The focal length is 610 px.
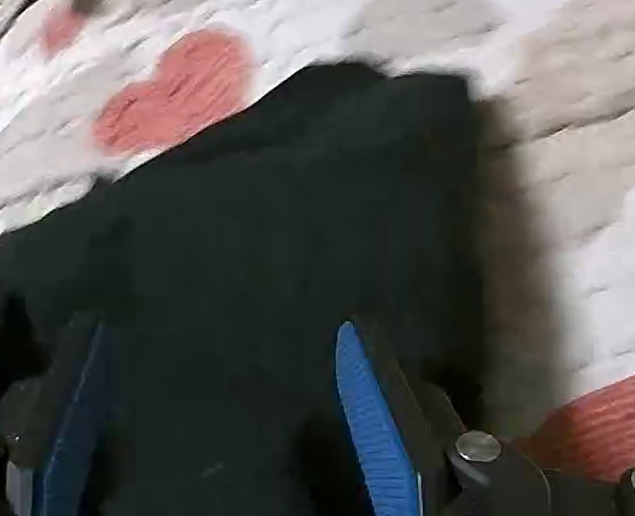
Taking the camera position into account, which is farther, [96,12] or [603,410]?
[96,12]

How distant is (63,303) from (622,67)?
230mm

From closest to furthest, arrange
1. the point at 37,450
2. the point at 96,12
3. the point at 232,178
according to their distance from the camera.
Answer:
the point at 37,450 → the point at 232,178 → the point at 96,12

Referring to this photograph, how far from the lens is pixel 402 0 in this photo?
0.877 feet

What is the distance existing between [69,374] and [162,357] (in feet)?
0.302

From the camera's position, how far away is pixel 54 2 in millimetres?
359

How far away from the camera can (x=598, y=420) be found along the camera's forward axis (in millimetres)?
179

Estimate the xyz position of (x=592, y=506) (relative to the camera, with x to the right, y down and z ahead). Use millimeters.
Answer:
(41, 37, 78)

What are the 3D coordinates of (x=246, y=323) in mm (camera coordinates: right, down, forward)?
(-20, 19, 178)

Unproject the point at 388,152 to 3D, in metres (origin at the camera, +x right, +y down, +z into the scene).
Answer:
(0.022, -0.032, 0.185)

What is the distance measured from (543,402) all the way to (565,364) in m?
0.014

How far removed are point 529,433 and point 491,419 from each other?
14 millimetres

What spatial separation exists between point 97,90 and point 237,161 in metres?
0.164

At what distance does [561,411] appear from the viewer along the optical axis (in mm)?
185

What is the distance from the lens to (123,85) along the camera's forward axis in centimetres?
31.2

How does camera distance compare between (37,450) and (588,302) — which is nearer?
(37,450)

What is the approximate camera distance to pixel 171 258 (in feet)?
0.634

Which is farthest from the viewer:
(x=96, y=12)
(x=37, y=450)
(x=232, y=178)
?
(x=96, y=12)

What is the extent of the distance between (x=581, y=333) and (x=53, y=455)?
0.170 m

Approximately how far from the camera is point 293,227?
7.23 inches

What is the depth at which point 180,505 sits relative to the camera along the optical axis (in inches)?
6.25

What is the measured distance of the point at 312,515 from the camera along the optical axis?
14.6 centimetres

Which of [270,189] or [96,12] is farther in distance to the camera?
[96,12]
